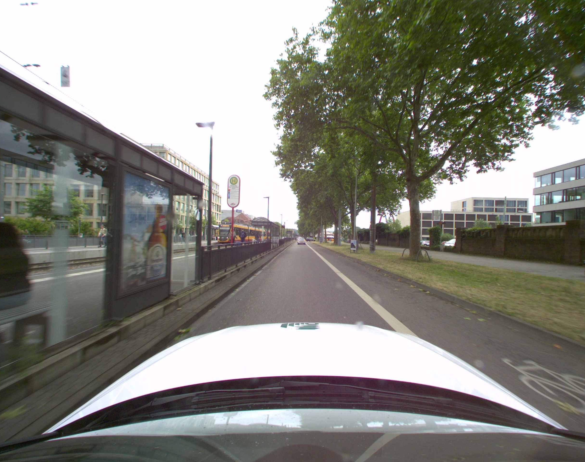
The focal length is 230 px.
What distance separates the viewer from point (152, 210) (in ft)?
13.2

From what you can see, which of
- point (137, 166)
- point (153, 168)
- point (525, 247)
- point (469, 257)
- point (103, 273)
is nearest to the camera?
point (103, 273)

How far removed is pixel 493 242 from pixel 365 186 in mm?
12021

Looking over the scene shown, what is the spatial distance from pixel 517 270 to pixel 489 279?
197 inches

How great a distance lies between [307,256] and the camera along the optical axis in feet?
63.9

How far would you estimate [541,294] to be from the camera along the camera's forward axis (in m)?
5.71

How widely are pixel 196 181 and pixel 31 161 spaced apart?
2.64m

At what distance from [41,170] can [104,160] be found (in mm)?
1812

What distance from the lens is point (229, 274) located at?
789 centimetres

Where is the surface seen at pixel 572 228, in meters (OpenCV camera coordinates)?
(51.11, -0.46, 41.54)

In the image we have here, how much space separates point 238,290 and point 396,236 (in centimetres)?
3612

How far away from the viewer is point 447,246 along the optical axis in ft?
79.9

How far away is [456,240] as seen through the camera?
22743 mm

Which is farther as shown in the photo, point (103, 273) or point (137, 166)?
point (137, 166)

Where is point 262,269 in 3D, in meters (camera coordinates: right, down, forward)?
(-1.51, 1.90, 11.51)

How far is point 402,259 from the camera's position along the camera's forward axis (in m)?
14.0

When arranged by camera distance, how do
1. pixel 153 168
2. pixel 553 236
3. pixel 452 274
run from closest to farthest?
pixel 153 168
pixel 452 274
pixel 553 236

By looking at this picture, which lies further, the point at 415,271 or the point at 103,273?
the point at 415,271

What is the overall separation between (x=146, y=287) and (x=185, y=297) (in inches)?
44.4

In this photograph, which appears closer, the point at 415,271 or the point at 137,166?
the point at 137,166

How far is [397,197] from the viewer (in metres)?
31.0

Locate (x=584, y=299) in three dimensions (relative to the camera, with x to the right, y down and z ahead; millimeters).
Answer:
(7004, 1621, 5443)

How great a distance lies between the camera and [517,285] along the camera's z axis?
22.7 ft
